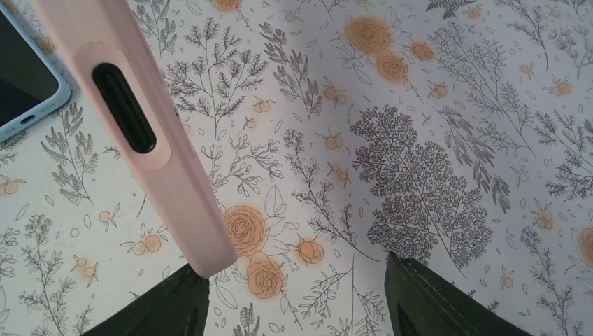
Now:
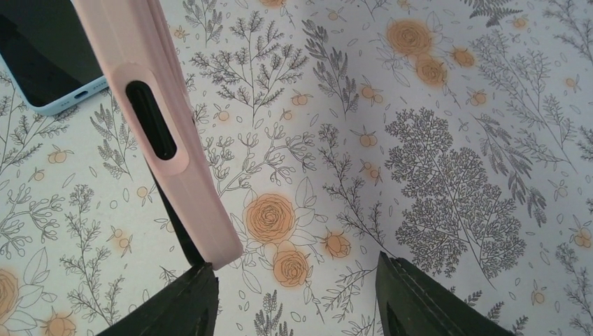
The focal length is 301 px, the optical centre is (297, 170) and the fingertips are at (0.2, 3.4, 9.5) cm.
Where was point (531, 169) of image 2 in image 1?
[493, 158]
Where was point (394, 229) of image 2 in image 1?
[365, 229]
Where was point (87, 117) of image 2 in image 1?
[38, 143]
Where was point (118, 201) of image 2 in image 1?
[79, 228]
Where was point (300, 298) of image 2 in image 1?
[277, 308]
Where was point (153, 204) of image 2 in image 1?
[118, 228]
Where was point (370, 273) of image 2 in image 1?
[345, 276]
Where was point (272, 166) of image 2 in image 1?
[238, 177]
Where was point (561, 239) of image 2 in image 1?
[525, 223]
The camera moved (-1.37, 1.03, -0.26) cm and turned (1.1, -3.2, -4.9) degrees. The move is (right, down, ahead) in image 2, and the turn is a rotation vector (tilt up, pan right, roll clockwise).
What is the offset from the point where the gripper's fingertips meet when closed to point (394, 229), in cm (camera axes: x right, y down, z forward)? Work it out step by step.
In image 1: (365, 229)
Lens distortion: small
Without the rotation = (365, 229) rotated by (-1.1, 3.2, 4.9) degrees = (378, 242)
Disparity in x = 378 - 394 = -16 px
Pixels from centre = 378 - 297 = 81 px
Depth = (focal length * move right - pixels from centre * move ahead) / disparity = (301 * (-1.37) - 81 * (-0.26)) / (-16) = (-412.37 - (-21.06)) / (-16) = -391.31 / (-16) = 24.5 cm
Right of the camera = (x - centre x) * depth / focal length = (394 - 297) * 24.5 / 301 = 7.9 cm
Down from the camera = (y - centre y) * depth / focal length = (229 - 170) * 24.5 / 301 = 4.8 cm
From the fingertips = (right, down, depth) - fingertips = (7.9, 4.8, 24.5) - (0.2, 3.4, 9.5) = (7.7, 1.4, 15.0) cm
Between the fingers? no
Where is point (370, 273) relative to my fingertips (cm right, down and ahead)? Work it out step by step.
In image 1: (345, 276)
Lens distortion: small
Without the rotation = (345, 276) rotated by (-1.1, 3.2, 4.9) degrees = (353, 288)
Disparity in x = 353 - 370 = -17 px
Pixels from centre = 353 - 297 = 56 px
Depth = (focal length * move right - pixels from centre * move ahead) / disparity = (301 * (-1.37) - 56 * (-0.26)) / (-17) = (-412.37 - (-14.56)) / (-17) = -397.81 / (-17) = 23.4 cm
Right of the camera = (x - centre x) * depth / focal length = (370 - 297) * 23.4 / 301 = 5.7 cm
Down from the camera = (y - centre y) * depth / focal length = (273 - 170) * 23.4 / 301 = 8.0 cm
From the fingertips = (right, down, depth) - fingertips = (5.7, 8.0, 23.4) - (0.2, 3.4, 9.5) = (5.5, 4.6, 13.9) cm
Between the fingers? no
